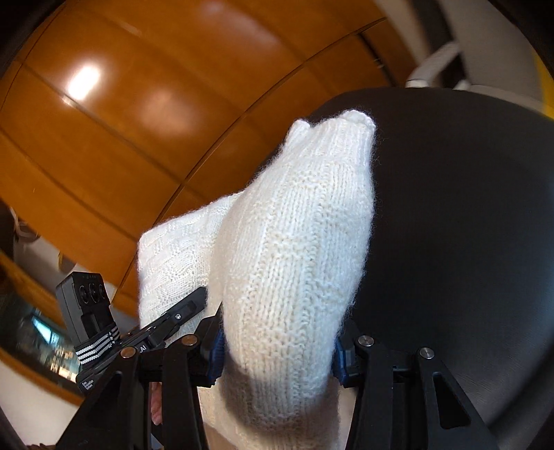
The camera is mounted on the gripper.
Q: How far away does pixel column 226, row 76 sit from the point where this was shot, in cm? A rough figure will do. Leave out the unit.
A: 57
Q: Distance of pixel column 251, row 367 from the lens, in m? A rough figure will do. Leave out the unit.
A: 0.08
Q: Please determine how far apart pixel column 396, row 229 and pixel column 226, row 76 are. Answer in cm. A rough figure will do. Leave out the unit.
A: 73
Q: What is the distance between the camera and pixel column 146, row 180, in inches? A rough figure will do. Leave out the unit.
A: 27
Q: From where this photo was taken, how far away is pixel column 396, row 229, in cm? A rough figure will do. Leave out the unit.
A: 21
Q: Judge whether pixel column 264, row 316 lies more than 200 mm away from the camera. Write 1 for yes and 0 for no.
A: 0
